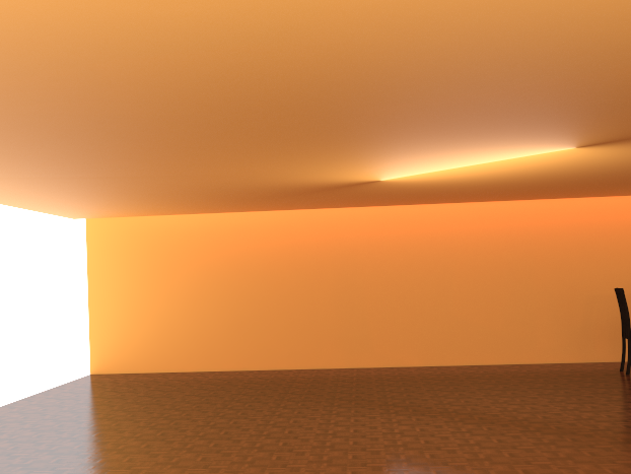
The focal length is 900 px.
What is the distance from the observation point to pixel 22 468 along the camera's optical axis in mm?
4811

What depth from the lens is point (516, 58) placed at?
10.3ft

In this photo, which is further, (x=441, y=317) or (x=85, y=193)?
(x=441, y=317)

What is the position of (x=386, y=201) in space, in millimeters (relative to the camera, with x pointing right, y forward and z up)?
(683, 8842, 344)

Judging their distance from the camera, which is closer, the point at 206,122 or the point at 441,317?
the point at 206,122

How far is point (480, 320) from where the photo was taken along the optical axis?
383 inches

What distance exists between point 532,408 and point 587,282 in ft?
11.5

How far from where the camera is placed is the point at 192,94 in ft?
11.5

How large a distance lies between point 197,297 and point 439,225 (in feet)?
9.06

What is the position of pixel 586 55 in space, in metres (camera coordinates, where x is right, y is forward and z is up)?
(0.92, 3.15, 0.62)

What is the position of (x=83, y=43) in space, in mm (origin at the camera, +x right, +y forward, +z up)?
(-696, 2687, 582)

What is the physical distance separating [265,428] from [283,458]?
3.32ft

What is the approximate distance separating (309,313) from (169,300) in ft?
5.12

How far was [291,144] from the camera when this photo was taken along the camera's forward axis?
193 inches

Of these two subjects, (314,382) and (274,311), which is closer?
(314,382)

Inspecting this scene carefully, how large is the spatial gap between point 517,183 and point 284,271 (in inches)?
125

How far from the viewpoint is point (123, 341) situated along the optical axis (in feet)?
32.5

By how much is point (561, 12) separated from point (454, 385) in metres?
5.77

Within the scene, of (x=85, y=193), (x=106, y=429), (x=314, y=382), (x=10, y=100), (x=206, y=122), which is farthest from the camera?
(x=314, y=382)

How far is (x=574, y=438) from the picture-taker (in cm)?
530

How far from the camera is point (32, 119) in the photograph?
3.84 metres

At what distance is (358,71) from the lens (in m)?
3.23

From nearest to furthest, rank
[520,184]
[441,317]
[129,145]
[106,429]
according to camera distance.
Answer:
[129,145] < [106,429] < [520,184] < [441,317]
